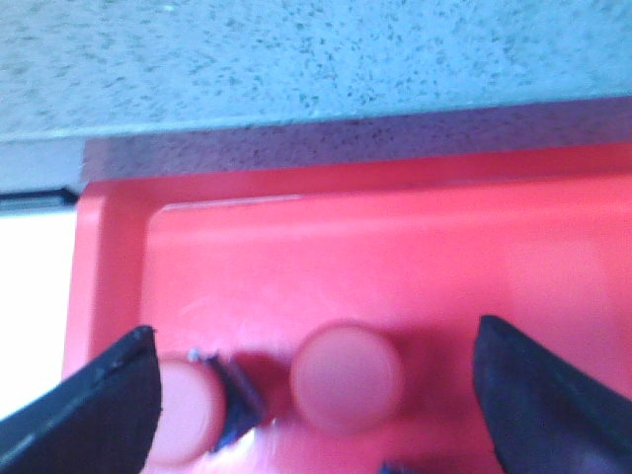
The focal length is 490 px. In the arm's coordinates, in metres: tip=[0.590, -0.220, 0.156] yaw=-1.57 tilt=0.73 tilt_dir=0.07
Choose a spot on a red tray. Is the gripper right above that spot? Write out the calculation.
Red tray: pixel (235, 262)
Spot straight below the gripper: (334, 375)
Error right in the picture ≈ -0.054 m
Error up in the picture ≈ 0.064 m
Picture right, in the arm's axes = (cos(yaw), sin(yaw)) = (cos(-1.57), sin(-1.57)) = (0.001, -1.000)
Picture up, in the arm's axes = (-sin(yaw), cos(yaw)) = (1.000, 0.001)
Move = error right × picture right + error up × picture up = -0.054 × (0.001, -1.000) + 0.064 × (1.000, 0.001) = (0.064, 0.054) m
New position = tip + move = (0.590, -0.220) + (0.064, 0.054) = (0.654, -0.166) m
Length of the move = √(0.064² + 0.054²) = 0.084 m
Lined up (within 0.02 m)? 0.084 ≥ 0.02, so no
